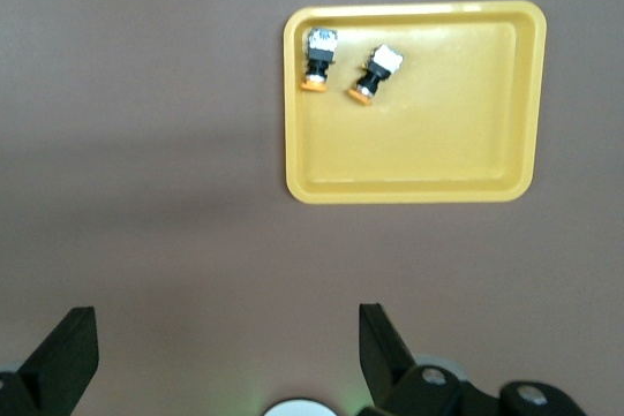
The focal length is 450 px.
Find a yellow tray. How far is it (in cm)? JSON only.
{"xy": [445, 134], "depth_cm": 62.2}
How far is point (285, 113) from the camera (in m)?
0.607
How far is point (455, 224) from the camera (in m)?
0.645
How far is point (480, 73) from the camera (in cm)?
60.3
